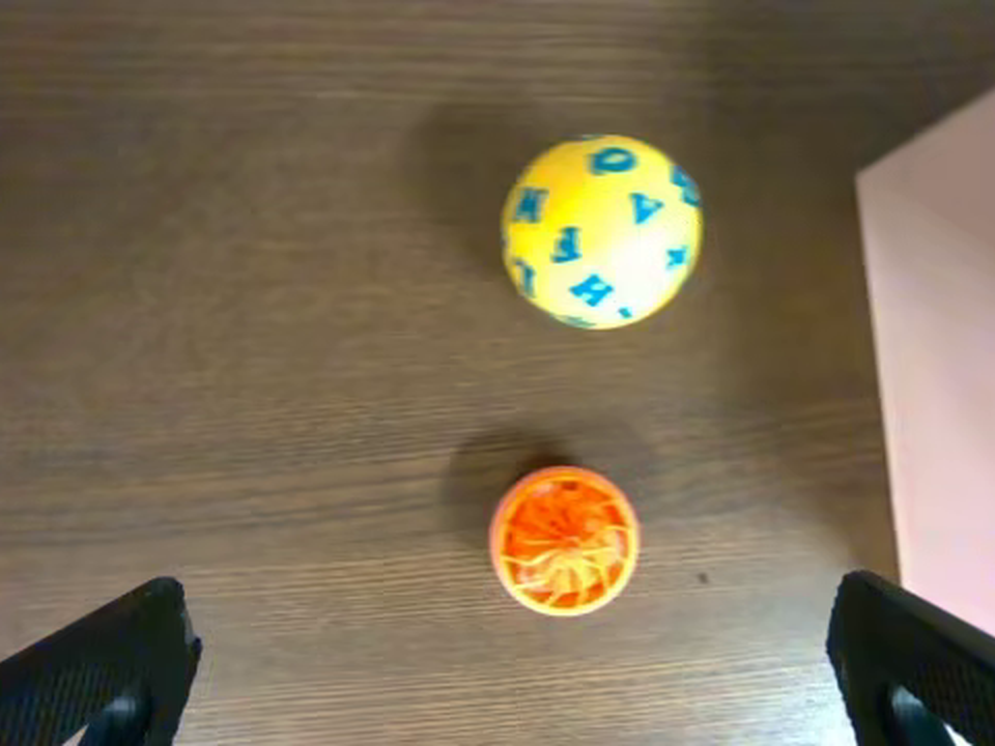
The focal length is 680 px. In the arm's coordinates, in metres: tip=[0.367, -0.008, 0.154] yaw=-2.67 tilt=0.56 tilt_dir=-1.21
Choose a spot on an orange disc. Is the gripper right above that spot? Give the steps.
Orange disc: pixel (564, 535)
Spot straight below the gripper: (485, 506)
Offset right in the picture ≈ 0.027 m
Offset up in the picture ≈ -0.007 m
Picture right, in the arm's axes = (cos(yaw), sin(yaw)) = (cos(-2.67), sin(-2.67)) = (-0.891, -0.454)
Picture up, in the arm's axes = (-sin(yaw), cos(yaw)) = (0.454, -0.891)
Move = offset right × picture right + offset up × picture up = 0.027 × (-0.891, -0.454) + (-0.007) × (0.454, -0.891) = (-0.027, -0.006) m
Target = tip + move = (0.367, -0.008) + (-0.027, -0.006) = (0.340, -0.014) m
Length of the move = √((-0.027)² + (-0.006)²) = 0.028 m
Lined up (within 0.02 m)? 0.028 ≥ 0.02, so no
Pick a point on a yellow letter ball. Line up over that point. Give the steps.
Yellow letter ball: pixel (602, 214)
Spot straight below the gripper: (485, 506)
Offset right in the picture ≈ 0.033 m
Offset up in the picture ≈ 0.093 m
Picture right, in the arm's axes = (cos(yaw), sin(yaw)) = (cos(-2.67), sin(-2.67)) = (-0.891, -0.454)
Picture up, in the arm's axes = (-sin(yaw), cos(yaw)) = (0.454, -0.891)
Move = offset right × picture right + offset up × picture up = 0.033 × (-0.891, -0.454) + 0.093 × (0.454, -0.891) = (0.013, -0.098) m
Target = tip + move = (0.367, -0.008) + (0.013, -0.098) = (0.380, -0.106) m
Length of the move = √(0.013² + (-0.098)²) = 0.099 m
Lined up already (within 0.02 m)? 0.099 ≥ 0.02, so no
